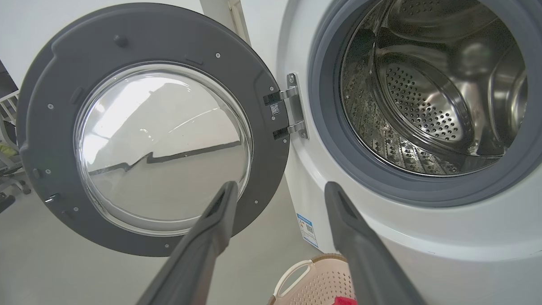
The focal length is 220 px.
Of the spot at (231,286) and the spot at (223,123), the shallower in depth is the spot at (223,123).
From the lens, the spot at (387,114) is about twenty-two inches away.
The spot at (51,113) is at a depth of twelve inches.
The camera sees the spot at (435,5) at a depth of sixteen inches.
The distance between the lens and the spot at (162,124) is thirteen inches.
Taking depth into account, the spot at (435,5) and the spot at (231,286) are thirty-two inches apart.
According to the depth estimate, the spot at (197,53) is thirteen inches from the camera.
